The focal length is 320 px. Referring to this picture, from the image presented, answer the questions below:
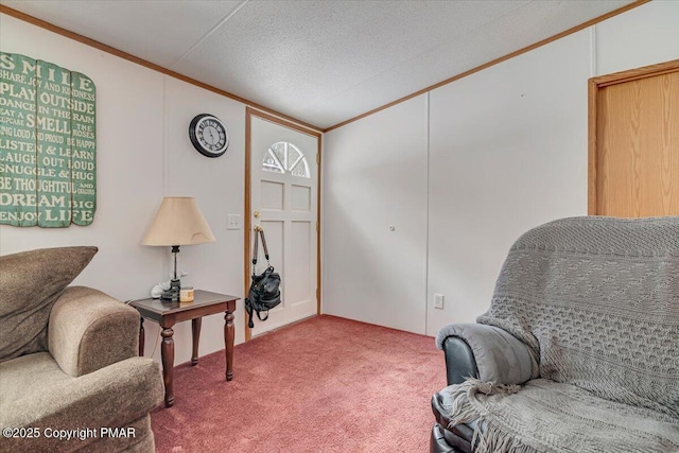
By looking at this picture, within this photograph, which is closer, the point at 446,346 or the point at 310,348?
the point at 446,346

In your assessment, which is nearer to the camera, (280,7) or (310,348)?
(280,7)

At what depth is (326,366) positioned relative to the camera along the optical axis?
2215 millimetres

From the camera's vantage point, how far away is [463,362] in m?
1.13

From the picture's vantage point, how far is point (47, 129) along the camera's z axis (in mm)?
1665

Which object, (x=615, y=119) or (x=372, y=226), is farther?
(x=372, y=226)

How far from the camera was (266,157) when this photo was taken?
2.88 meters

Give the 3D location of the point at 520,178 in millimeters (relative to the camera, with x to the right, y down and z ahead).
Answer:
(1332, -352, 2367)

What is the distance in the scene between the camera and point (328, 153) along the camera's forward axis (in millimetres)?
3494

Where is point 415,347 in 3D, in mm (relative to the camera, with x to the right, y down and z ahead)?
(606, 966, 2566)

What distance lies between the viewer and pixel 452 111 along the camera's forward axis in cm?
268

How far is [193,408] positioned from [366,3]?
2.34 m

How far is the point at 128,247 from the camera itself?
1.98 metres

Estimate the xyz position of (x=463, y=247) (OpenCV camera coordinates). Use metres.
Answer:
(1.01, 0.17, 2.62)

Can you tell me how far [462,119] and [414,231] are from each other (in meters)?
1.01

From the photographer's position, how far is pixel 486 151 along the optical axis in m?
2.52

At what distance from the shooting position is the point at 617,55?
2.00m

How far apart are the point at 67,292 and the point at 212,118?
1.47 metres

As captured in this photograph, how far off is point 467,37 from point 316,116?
1.47 m

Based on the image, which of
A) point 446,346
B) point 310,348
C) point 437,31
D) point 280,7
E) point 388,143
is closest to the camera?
point 446,346

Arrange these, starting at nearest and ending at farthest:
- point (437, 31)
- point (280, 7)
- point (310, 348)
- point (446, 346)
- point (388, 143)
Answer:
point (446, 346)
point (280, 7)
point (437, 31)
point (310, 348)
point (388, 143)

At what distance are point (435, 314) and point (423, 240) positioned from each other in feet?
2.11

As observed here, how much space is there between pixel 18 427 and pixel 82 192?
4.22 ft
